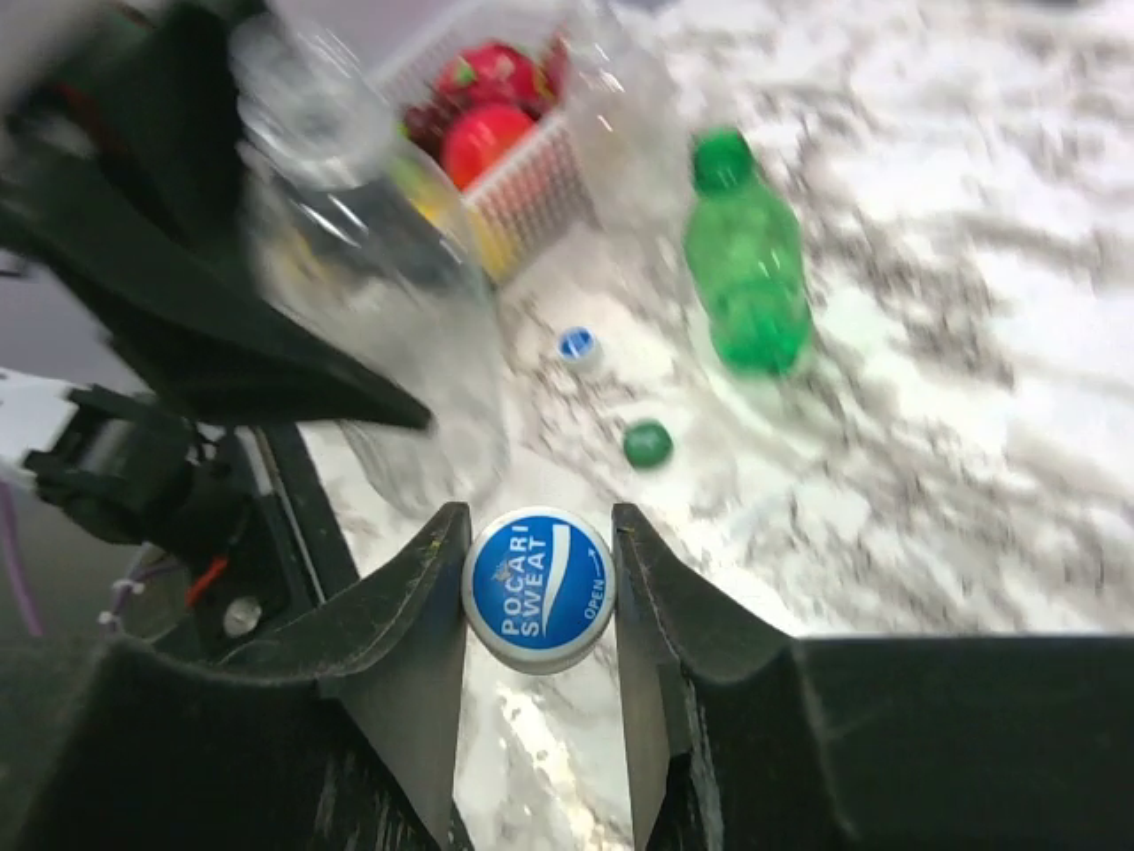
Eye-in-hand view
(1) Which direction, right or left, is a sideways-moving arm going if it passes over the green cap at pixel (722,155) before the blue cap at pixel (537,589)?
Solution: left
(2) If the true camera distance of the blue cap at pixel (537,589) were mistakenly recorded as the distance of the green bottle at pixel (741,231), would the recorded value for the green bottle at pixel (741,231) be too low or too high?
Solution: too low
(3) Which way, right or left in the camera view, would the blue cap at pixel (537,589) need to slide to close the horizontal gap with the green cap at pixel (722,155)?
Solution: right
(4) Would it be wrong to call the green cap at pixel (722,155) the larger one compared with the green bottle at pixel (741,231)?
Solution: yes
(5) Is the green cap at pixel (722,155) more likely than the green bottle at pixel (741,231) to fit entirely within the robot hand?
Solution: yes
